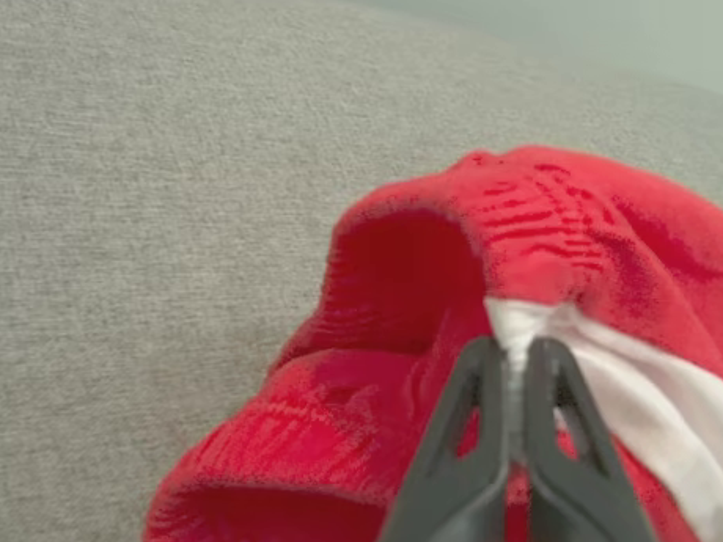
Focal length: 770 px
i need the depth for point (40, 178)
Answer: Approx. 21.6 centimeters.
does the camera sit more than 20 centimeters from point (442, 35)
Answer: Yes.
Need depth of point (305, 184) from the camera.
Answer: Approx. 25.8 centimeters.
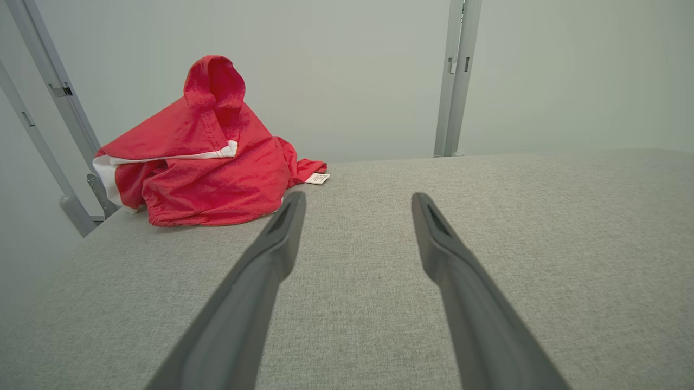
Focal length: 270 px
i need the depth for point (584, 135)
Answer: Approx. 76.0 centimeters.
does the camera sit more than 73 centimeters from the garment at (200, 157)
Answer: No.
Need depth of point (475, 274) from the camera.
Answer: Approx. 7.2 centimeters.
